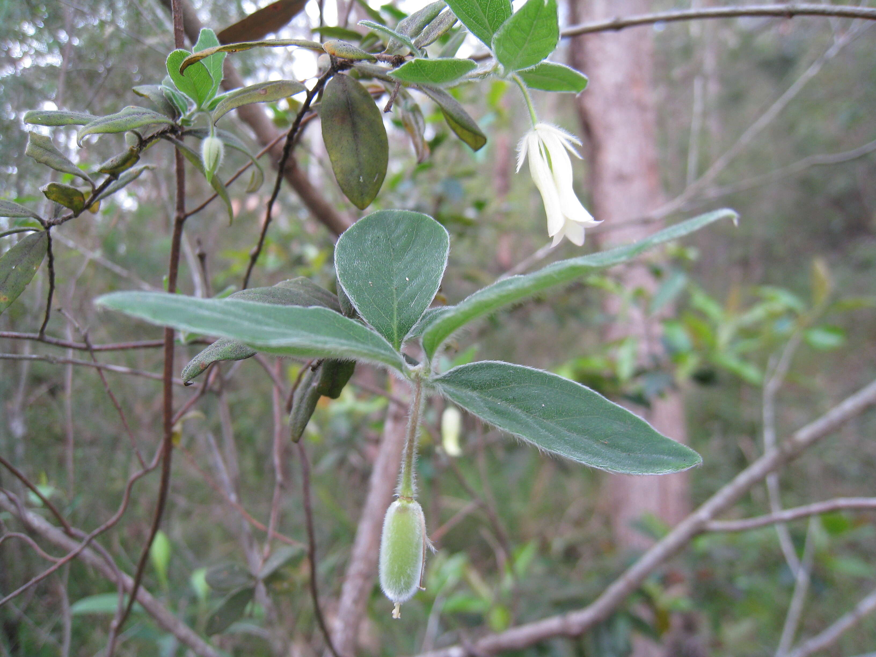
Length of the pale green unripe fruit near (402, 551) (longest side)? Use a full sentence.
The estimated length of the pale green unripe fruit near (402, 551) is 20 mm.

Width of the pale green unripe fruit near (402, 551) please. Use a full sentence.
From the image, the width of the pale green unripe fruit near (402, 551) is estimated at 7 mm.

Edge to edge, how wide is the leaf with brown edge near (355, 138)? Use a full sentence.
The estimated width of the leaf with brown edge near (355, 138) is 12 mm.

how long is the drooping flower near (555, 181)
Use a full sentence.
The longest measurement of the drooping flower near (555, 181) is around 27 mm.

